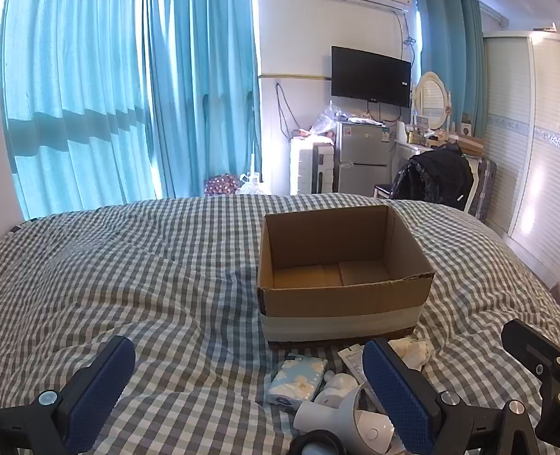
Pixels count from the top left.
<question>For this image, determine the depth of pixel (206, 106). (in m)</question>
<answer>2.155 m</answer>
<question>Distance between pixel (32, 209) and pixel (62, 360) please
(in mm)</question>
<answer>907 mm</answer>
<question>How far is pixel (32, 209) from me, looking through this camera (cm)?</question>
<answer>76.2 cm</answer>
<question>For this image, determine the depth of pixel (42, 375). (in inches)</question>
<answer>8.2 in</answer>
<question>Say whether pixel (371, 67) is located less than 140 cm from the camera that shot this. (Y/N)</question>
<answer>N</answer>
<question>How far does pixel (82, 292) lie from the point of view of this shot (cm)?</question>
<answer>34.3 cm</answer>
